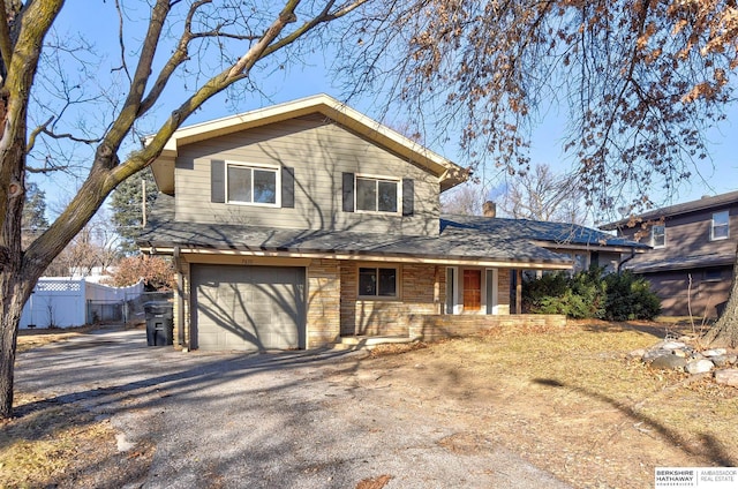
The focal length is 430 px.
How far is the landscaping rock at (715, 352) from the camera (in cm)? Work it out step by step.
Endpoints: (701, 354), (727, 351)
Physical size ≈ 35.9 cm
Apparent size = √((727 − 701)² + (354 − 351)²) = 26 px
Distance from the camera = focal length × physical size / apparent size = 430 × 35.9 / 26 = 593.7 cm
